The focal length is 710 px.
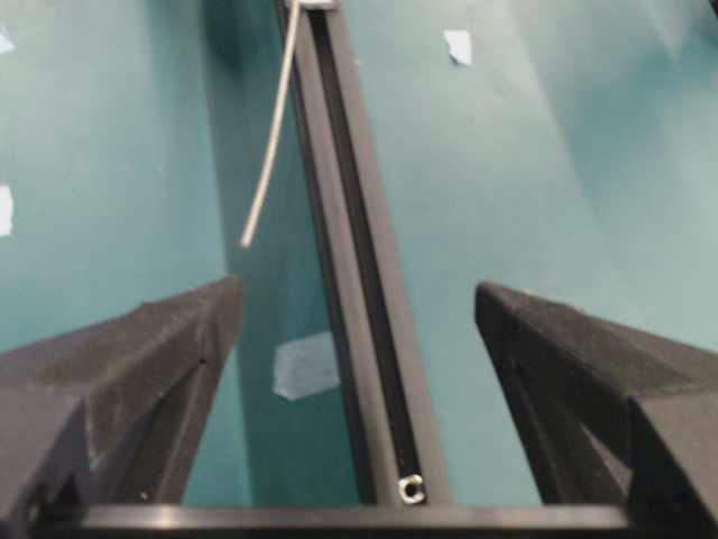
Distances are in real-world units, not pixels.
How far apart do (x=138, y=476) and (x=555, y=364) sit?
75 millimetres

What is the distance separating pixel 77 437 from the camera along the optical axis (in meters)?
0.094

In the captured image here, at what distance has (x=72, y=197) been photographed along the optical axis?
0.779ft

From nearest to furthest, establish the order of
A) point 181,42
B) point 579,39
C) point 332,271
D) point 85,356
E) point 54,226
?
1. point 85,356
2. point 332,271
3. point 54,226
4. point 181,42
5. point 579,39

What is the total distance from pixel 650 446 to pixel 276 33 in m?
0.239

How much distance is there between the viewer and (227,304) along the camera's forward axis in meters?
0.161

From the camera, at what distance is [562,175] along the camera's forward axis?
11.13 inches

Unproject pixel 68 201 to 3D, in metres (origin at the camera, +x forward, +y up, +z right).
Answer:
(0.237, 0.021, -0.092)

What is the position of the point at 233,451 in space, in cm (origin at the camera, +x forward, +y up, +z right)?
(21.4, -5.6, -3.4)

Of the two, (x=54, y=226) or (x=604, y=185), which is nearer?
(x=54, y=226)

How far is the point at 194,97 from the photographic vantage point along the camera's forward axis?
26.5 centimetres

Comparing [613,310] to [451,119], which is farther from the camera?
[451,119]

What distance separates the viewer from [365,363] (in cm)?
19.5

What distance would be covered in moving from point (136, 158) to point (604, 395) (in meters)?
0.195

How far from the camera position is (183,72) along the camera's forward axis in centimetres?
26.9

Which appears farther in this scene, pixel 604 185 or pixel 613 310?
pixel 604 185

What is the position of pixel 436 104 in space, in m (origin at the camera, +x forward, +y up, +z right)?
(0.286, 0.064, 0.036)

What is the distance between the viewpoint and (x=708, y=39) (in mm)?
333

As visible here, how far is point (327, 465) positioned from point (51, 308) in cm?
9.8

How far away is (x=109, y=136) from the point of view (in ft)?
0.822

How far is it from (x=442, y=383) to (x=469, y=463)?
0.027 metres

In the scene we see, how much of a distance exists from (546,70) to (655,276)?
0.327 feet

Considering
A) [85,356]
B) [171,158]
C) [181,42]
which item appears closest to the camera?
[85,356]
